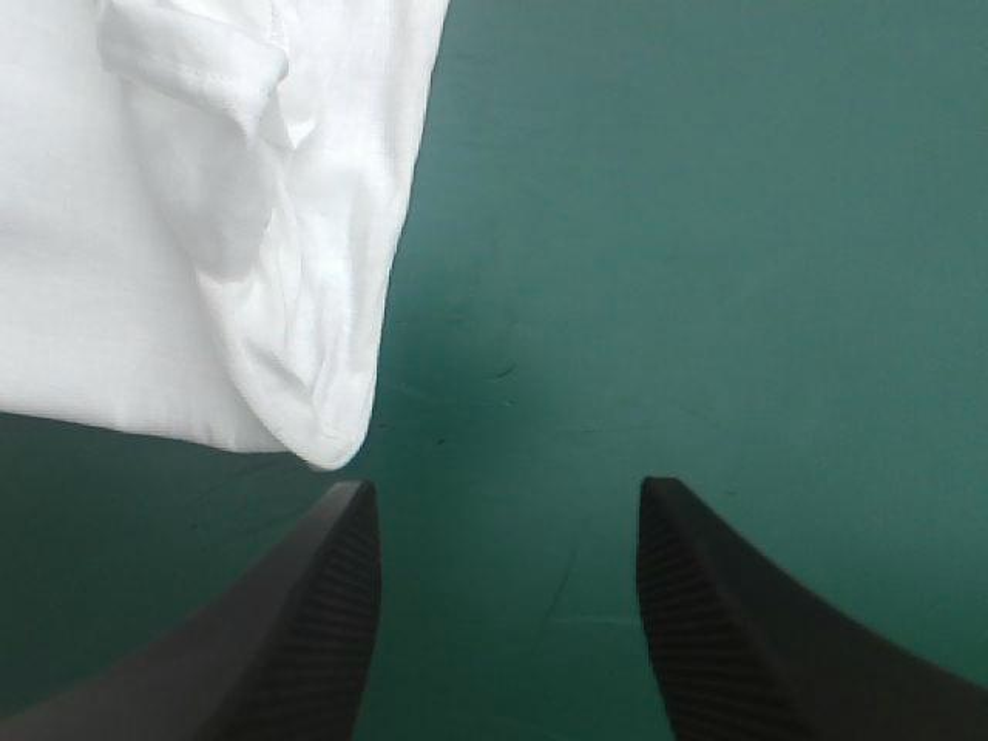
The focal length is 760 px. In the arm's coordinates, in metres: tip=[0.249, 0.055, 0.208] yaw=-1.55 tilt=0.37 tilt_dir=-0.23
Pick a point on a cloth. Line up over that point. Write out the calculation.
Cloth: pixel (207, 155)
Spot straight below the gripper: (457, 428)
Offset right in the picture ~ -0.075 m
Offset up in the picture ~ 0.082 m
Picture right, in the arm's axes = (cos(yaw), sin(yaw)) = (cos(-1.55), sin(-1.55)) = (0.021, -1.000)
Picture up, in the arm's axes = (-sin(yaw), cos(yaw)) = (1.000, 0.021)
Move = offset right * picture right + offset up * picture up = -0.075 * (0.021, -1.000) + 0.082 * (1.000, 0.021) = (0.080, 0.077) m
Target = tip + move = (0.249, 0.055) + (0.080, 0.077) = (0.329, 0.132) m
Distance to move = sqrt(0.080**2 + 0.077**2) = 0.111 m
Already lined up (within 0.02 m)? 0.111 >= 0.02, so no
